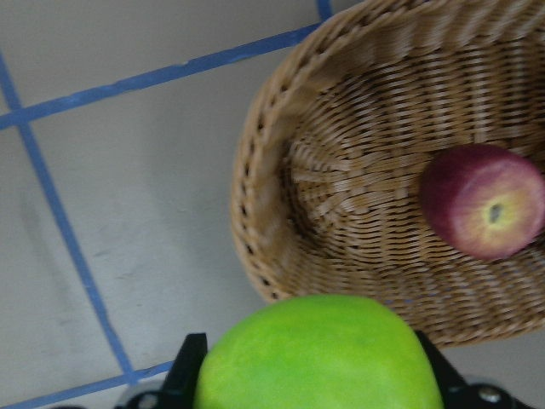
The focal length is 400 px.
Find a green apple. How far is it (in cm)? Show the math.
Position in the image: (324, 351)
Endpoints: (210, 351), (423, 351)
Apparent size = 423 - 210 = 213 px
True size: about 7.0 cm
Depth = focal length * true size / apparent size = 400 * 7.0 / 213 = 13.1 cm
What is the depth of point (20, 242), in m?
0.314
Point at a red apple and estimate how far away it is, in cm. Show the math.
Position in the image: (481, 192)
Endpoints: (482, 144), (482, 258)
Apparent size = 258 - 144 = 114 px
True size: about 7.6 cm
Depth = focal length * true size / apparent size = 400 * 7.6 / 114 = 26.7 cm
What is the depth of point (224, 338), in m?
0.137
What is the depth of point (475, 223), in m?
0.250
